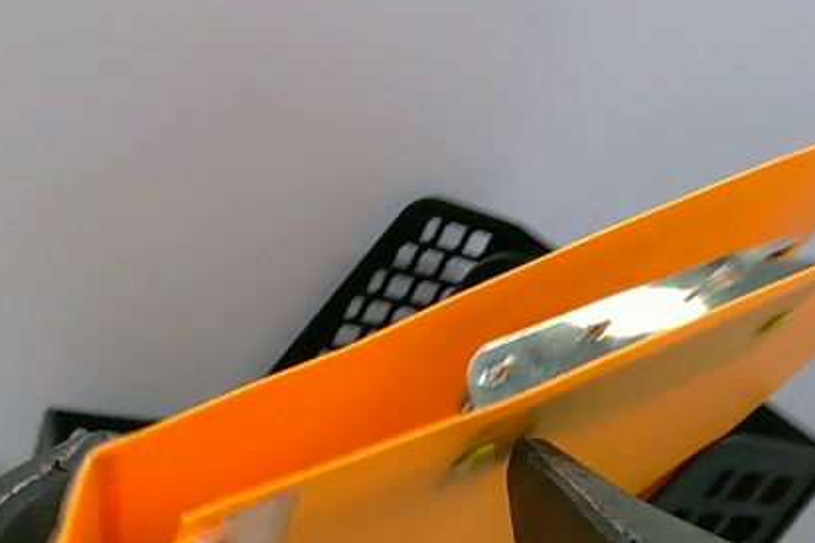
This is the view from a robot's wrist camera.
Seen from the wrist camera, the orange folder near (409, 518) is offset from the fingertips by 2.0 cm right.
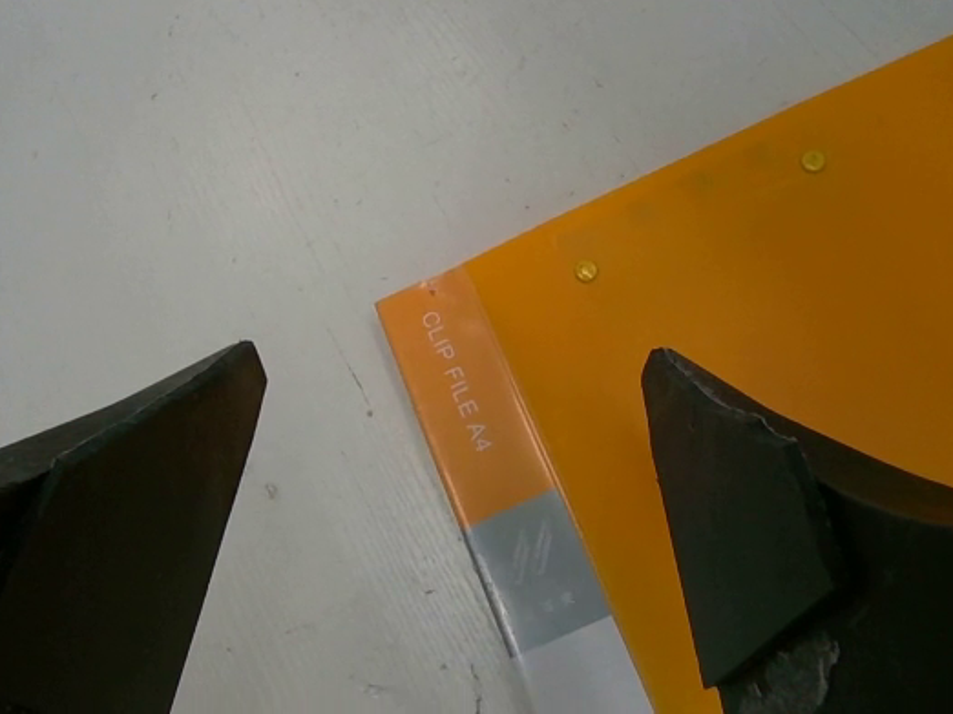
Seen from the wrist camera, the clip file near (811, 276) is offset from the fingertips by 11.6 cm right.
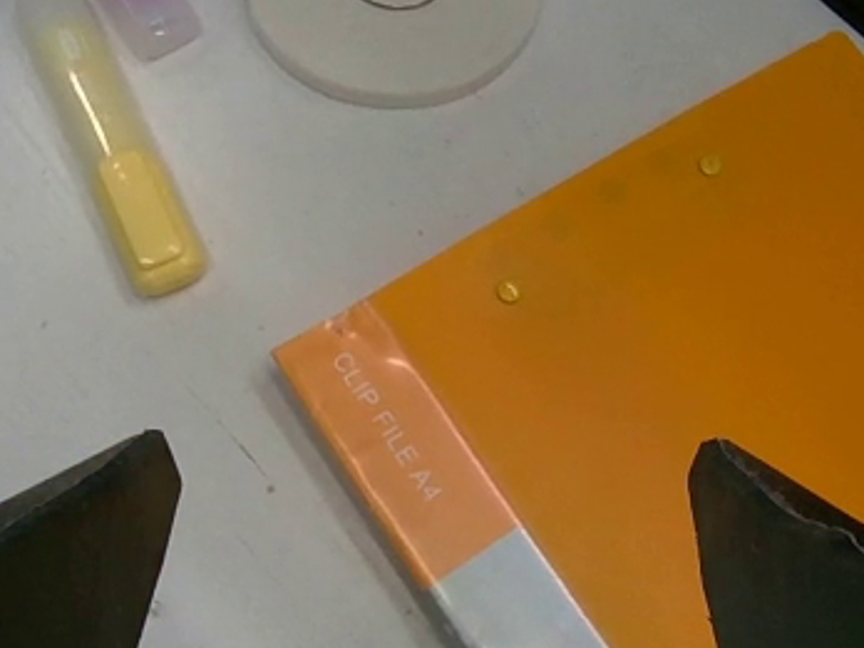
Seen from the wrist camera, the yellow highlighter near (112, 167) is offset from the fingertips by 10.9 cm left.
